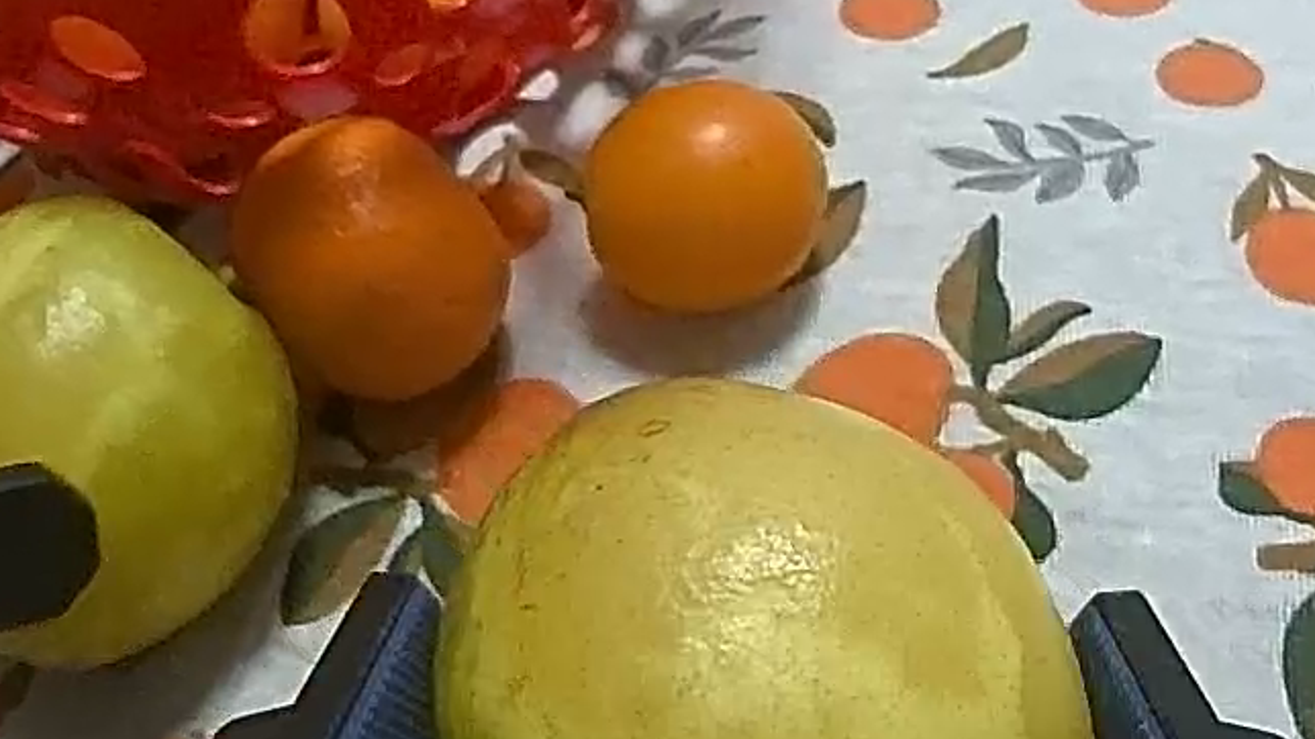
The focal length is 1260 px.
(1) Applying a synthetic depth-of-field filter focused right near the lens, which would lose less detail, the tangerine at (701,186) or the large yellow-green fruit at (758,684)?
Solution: The large yellow-green fruit
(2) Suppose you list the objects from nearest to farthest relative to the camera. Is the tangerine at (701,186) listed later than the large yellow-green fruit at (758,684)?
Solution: Yes
